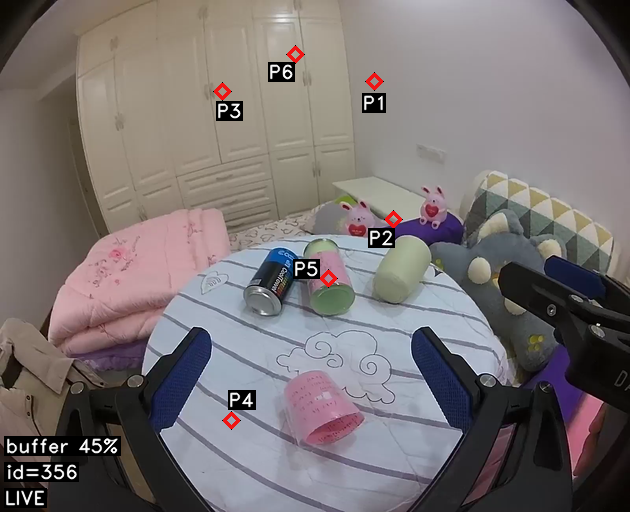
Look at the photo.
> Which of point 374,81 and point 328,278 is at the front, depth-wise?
point 328,278
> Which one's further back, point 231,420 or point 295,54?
point 295,54
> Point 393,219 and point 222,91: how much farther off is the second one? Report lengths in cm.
26.0
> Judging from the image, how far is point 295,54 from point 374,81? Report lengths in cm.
68.3
